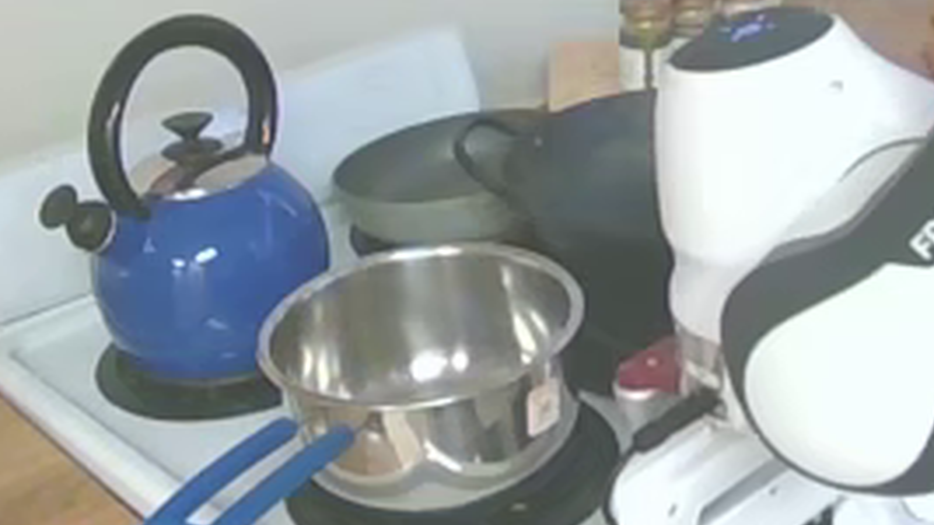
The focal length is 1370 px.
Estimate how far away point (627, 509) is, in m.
0.594
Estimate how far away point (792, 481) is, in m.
0.637
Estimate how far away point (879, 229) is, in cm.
43.1
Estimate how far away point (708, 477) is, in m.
0.598
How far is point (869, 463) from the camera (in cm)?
45.4
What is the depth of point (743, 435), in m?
0.608
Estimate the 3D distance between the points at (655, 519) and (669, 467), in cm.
2.3
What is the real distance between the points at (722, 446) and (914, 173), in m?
0.220
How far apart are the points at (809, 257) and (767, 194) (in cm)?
9.3
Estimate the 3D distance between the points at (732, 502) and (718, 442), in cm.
3.5
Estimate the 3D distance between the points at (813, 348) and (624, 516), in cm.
17.8
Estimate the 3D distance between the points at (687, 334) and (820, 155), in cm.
10.8
